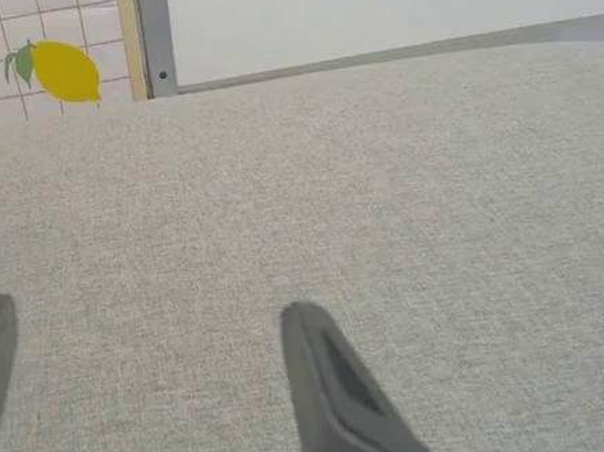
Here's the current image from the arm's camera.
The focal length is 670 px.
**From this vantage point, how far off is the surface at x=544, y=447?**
19.3 centimetres.

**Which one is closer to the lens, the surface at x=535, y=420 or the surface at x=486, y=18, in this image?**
The surface at x=535, y=420.

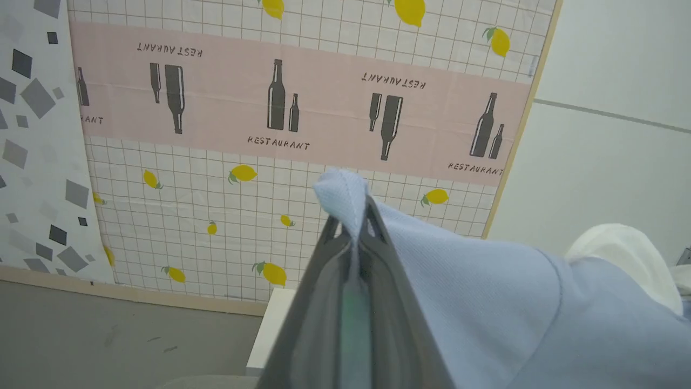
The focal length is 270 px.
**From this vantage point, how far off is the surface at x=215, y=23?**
64.3 centimetres.

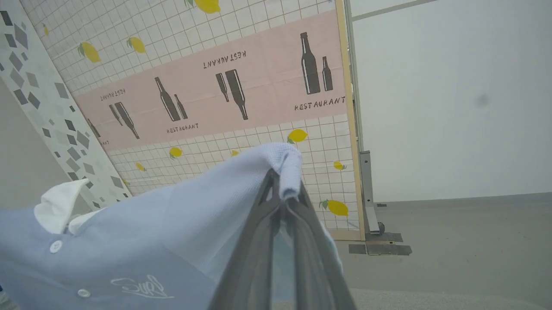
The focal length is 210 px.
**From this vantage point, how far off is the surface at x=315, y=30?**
63.5 centimetres.

